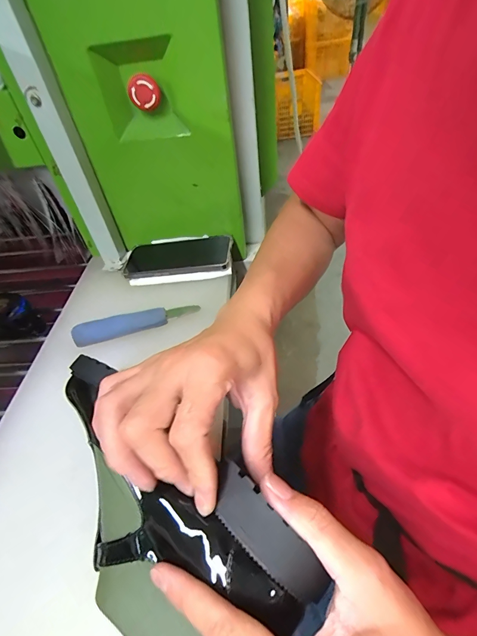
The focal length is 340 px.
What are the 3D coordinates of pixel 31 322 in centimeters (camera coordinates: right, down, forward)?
(-32.3, 0.7, 52.9)

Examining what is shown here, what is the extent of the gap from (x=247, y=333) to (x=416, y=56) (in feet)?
0.74

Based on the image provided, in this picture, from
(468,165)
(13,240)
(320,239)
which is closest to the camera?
(468,165)

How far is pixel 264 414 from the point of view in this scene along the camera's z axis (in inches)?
9.58

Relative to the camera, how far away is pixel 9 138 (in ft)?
1.53

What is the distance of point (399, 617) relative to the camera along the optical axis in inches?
6.65

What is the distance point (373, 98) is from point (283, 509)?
0.30m

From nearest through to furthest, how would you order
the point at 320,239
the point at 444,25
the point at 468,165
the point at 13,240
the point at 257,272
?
the point at 468,165, the point at 444,25, the point at 257,272, the point at 320,239, the point at 13,240

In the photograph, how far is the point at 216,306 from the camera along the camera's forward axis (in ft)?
1.50

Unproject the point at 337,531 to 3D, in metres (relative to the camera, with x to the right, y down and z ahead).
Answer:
(0.055, 0.119, 0.188)

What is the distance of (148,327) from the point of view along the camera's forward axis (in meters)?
0.42

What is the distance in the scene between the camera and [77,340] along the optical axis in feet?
1.33

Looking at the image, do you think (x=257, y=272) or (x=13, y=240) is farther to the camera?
(x=13, y=240)

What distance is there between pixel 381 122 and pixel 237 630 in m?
0.34

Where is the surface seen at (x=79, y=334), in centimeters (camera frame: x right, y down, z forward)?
(-18.9, 1.9, 40.2)

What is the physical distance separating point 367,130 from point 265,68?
0.903 ft

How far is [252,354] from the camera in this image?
24.2 centimetres

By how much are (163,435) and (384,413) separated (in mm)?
181

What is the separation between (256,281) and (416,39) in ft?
0.70

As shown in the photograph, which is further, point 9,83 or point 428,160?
point 9,83

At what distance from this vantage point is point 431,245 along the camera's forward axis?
21.6 cm

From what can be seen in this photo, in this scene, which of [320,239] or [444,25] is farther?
[320,239]

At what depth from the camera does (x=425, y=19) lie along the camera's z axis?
0.23 m
